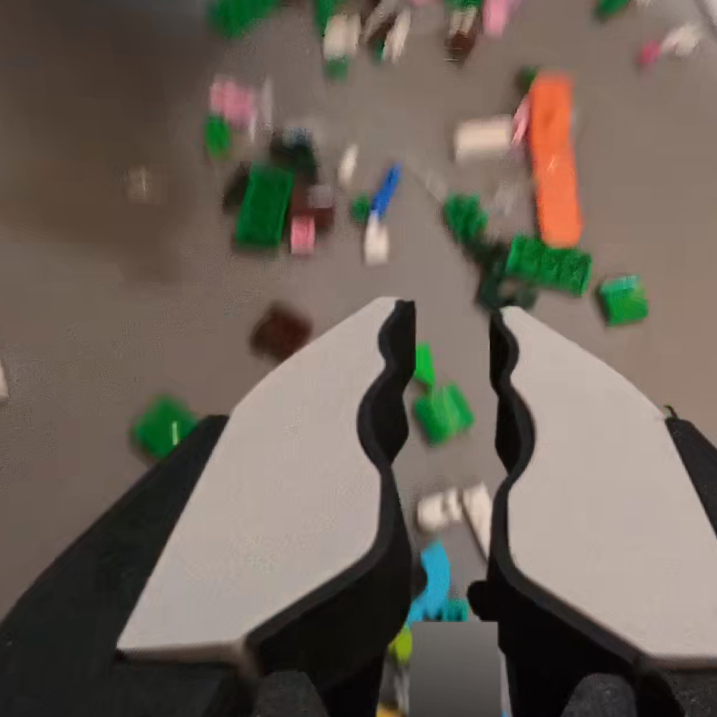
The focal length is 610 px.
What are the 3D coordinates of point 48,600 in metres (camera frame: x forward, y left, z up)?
(0.073, 0.033, -0.026)

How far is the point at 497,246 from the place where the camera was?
22.5cm

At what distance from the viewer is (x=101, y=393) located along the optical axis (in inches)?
8.78

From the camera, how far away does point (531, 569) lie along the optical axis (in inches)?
2.70

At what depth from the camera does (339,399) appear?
3.88 inches

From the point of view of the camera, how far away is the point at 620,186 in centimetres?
23.9

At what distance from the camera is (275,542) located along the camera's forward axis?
0.249 ft

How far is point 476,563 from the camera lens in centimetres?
20.0

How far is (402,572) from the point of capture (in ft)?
0.251

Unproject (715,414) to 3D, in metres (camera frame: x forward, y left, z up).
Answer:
(0.210, -0.134, -0.021)

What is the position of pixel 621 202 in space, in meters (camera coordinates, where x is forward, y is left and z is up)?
(0.236, -0.109, 0.064)

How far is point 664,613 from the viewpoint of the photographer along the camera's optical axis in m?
0.062
